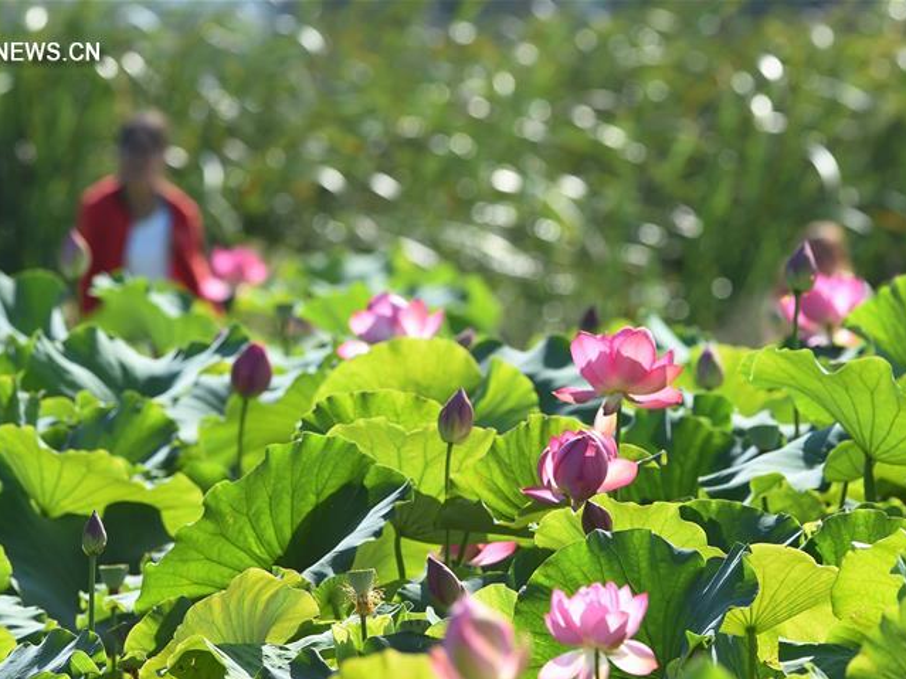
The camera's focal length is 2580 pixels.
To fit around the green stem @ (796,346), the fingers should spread 0.01 metres.
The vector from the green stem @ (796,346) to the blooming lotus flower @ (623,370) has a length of 0.72 metres.
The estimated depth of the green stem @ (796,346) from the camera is 4.44 metres.
